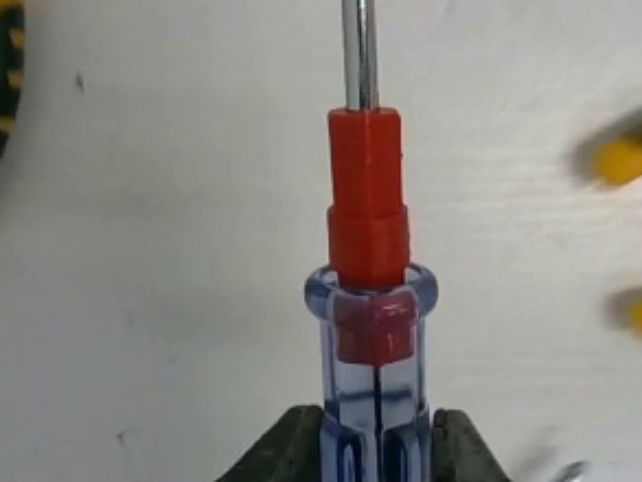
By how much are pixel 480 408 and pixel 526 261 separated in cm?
4.2

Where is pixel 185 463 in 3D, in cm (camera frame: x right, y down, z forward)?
(-3.7, 6.1, 23.3)

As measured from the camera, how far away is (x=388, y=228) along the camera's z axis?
12.4 centimetres

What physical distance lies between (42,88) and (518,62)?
4.67 inches

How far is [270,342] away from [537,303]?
0.07 meters

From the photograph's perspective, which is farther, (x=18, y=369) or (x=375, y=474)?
(x=18, y=369)

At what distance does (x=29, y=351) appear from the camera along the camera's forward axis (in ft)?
0.76

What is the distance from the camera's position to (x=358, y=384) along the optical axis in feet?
0.42

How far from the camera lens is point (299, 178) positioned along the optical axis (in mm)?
224

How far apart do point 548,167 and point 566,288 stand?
33mm

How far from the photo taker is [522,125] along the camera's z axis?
0.22m

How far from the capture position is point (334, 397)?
132 millimetres

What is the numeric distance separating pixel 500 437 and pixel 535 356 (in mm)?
25

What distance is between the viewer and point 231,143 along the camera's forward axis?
22.4 cm

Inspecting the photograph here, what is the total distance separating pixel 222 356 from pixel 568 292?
0.09 m

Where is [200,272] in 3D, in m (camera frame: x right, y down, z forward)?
(-0.031, 0.009, 0.227)

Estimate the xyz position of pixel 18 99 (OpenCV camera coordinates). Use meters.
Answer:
(-0.071, -0.033, 0.214)

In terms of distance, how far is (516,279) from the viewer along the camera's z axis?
226 mm

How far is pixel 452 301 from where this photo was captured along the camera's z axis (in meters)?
0.23

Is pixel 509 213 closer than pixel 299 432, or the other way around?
pixel 299 432

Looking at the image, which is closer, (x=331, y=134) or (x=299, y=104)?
(x=331, y=134)
